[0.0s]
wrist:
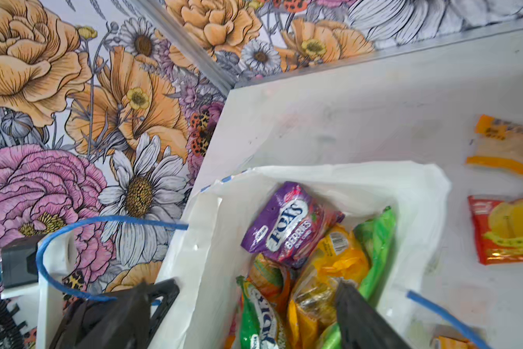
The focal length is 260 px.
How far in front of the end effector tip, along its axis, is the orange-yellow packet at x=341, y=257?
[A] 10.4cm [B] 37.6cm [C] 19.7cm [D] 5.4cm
[C]
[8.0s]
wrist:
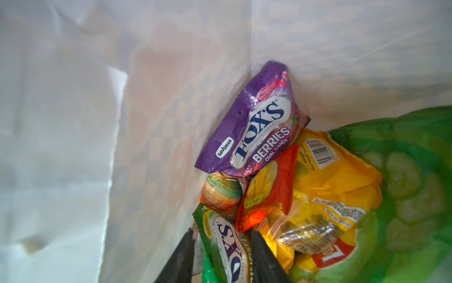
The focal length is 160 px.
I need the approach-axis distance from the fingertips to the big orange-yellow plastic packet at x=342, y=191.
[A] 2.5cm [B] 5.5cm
[B]
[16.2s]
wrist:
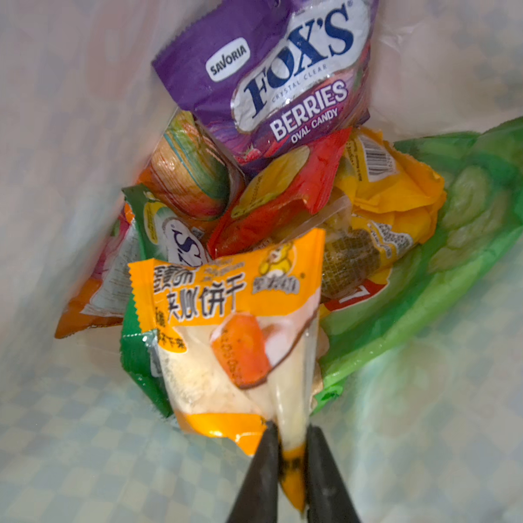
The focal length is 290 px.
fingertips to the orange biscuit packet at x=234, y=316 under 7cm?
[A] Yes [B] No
[A]
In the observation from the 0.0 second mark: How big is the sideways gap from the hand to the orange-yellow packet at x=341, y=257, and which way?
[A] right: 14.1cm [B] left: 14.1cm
[A]
